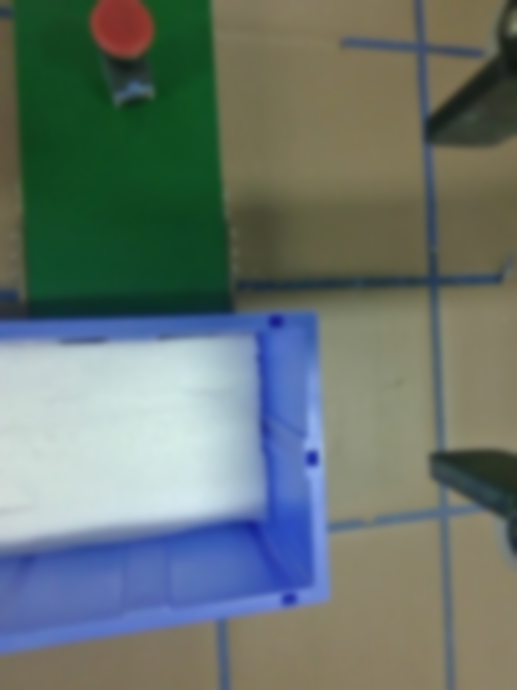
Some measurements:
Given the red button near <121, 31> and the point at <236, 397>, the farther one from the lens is the point at <236, 397>.
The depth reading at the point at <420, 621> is 51 centimetres.
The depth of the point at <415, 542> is 51 centimetres.
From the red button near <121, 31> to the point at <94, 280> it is 17 centimetres.
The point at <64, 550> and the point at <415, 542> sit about 34 centimetres from each other.
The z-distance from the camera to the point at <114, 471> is 42 centimetres.
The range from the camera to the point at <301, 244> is 48 centimetres.
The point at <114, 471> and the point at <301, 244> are 27 centimetres apart.
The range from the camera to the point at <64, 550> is 41 centimetres.
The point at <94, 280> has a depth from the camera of 38 centimetres.
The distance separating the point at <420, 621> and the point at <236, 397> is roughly 31 centimetres.
